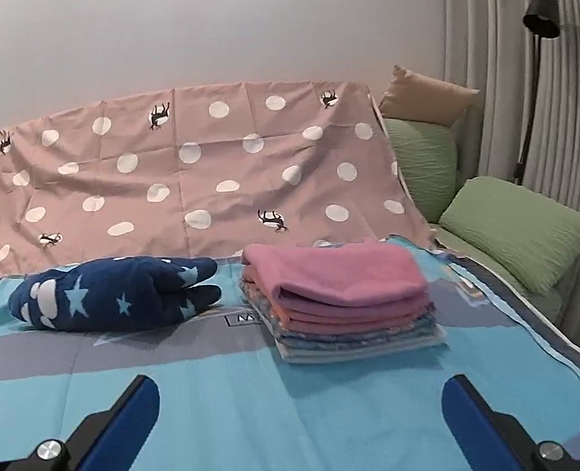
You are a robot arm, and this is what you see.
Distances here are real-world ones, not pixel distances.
Please determine how far apart point <385, 262> and point <424, 405> are. 19.0 centimeters
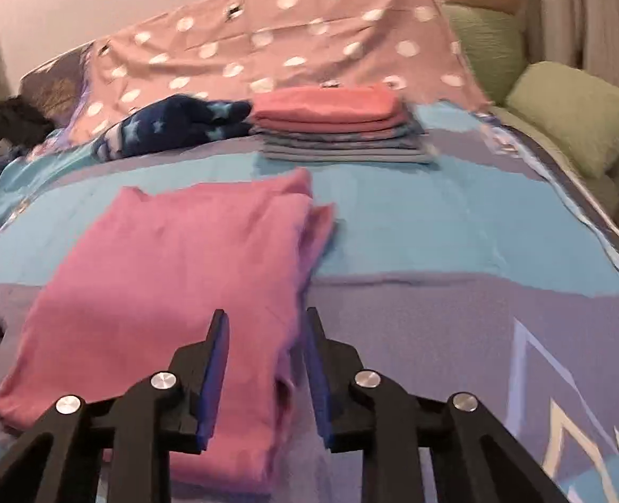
Please determine how far apart point <94, 371> and point <465, 241> are. 30.1 centimeters
